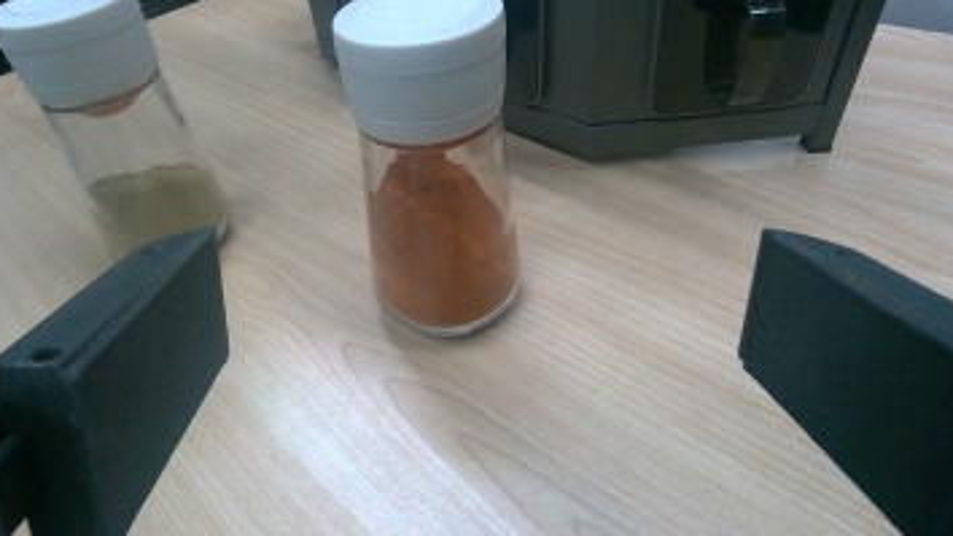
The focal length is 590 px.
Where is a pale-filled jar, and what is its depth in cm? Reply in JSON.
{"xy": [68, 30], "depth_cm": 23.3}
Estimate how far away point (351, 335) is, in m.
0.274
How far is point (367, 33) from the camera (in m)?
0.189
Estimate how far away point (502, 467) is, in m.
0.217
